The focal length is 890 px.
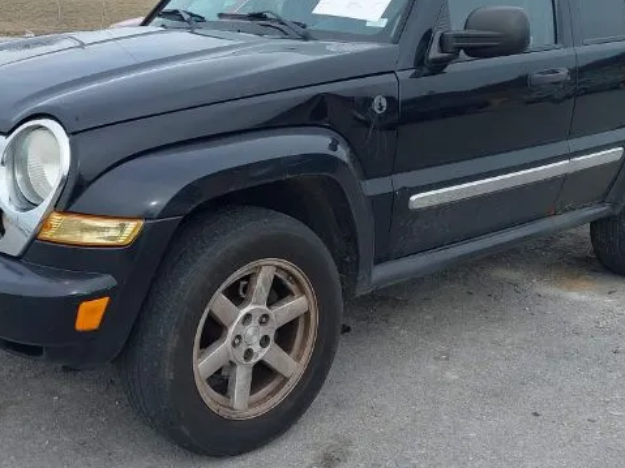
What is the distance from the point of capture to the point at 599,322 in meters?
4.49

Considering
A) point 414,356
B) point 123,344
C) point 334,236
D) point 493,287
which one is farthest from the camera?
point 493,287

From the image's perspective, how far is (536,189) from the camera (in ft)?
13.5

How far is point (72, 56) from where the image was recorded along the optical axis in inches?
132

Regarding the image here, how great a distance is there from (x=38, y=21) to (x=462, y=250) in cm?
2756

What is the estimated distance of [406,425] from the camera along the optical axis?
11.3 ft

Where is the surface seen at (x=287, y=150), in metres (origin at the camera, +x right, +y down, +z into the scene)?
(-0.08, -0.28, 2.99)

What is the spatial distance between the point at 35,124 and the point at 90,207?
33 centimetres

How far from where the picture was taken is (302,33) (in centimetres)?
362

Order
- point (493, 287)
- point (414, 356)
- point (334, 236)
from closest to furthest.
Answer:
point (334, 236) → point (414, 356) → point (493, 287)

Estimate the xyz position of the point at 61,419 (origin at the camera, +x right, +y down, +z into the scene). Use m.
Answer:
(-0.93, 0.69, 3.37)

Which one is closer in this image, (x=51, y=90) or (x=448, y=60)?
(x=51, y=90)

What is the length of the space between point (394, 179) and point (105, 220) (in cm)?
124

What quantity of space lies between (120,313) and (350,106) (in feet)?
3.71

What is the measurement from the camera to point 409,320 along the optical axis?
4.43m

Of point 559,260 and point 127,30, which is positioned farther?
point 559,260

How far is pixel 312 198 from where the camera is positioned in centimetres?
328

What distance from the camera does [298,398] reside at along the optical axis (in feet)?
10.8

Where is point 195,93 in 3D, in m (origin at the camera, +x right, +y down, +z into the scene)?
(-0.38, -0.46, 2.87)

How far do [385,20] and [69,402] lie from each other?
76.6 inches

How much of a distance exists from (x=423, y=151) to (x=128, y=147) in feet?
4.25

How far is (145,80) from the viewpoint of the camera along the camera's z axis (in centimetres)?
290
